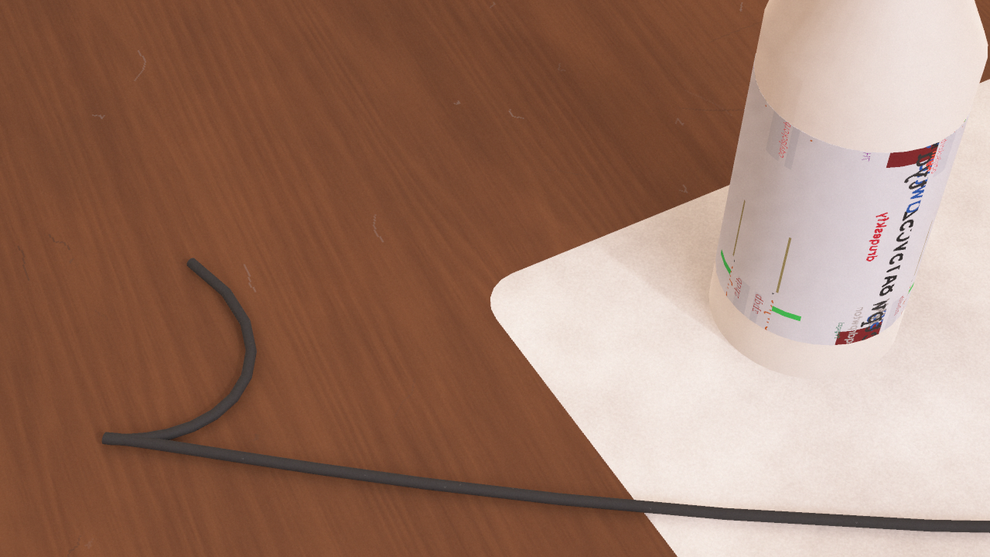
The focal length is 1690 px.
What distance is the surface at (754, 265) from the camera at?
approx. 18.1 inches
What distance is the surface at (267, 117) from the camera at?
approx. 21.4 inches
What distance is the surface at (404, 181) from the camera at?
approx. 20.7 inches
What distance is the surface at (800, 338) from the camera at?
approx. 18.4 inches
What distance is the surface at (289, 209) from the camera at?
approx. 20.3 inches
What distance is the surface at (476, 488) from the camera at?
approx. 17.5 inches
